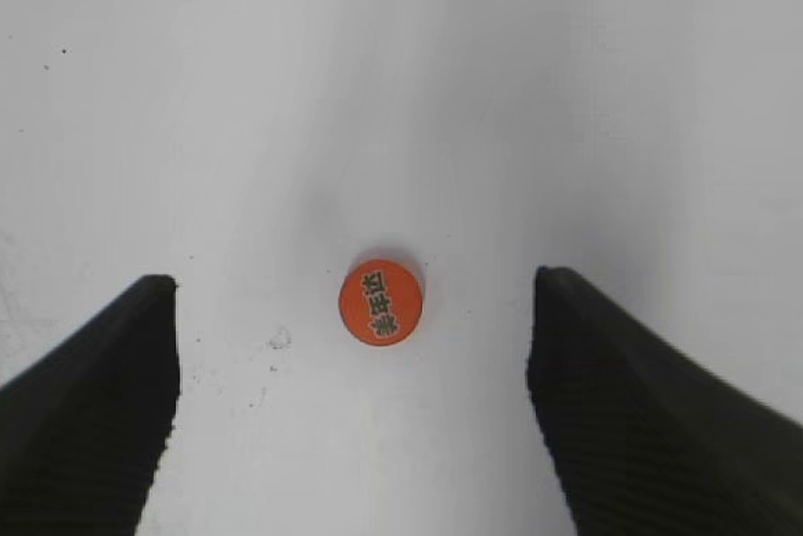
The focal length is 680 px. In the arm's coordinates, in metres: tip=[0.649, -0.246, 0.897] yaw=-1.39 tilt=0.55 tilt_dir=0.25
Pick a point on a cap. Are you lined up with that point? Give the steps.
Cap: pixel (381, 304)
Spot straight below the gripper: (365, 299)
Gap right in the picture: about 0.006 m
Gap up in the picture: about -0.002 m
Picture right, in the arm's axes = (cos(yaw), sin(yaw)) = (cos(-1.39), sin(-1.39)) = (0.180, -0.984)
Picture up, in the arm's axes = (-sin(yaw), cos(yaw)) = (0.984, 0.180)
Move = gap right * picture right + gap up * picture up = 0.006 * (0.180, -0.984) + (-0.002) * (0.984, 0.180) = (-0.001, -0.006) m
Goal = tip + move = (0.649, -0.246) + (-0.001, -0.006) = (0.648, -0.252) m
Distance to move = sqrt((-0.001)^2 + (-0.006)^2) = 0.006 m
Lined up (within 0.02 m)? 0.006 < 0.02, so yes
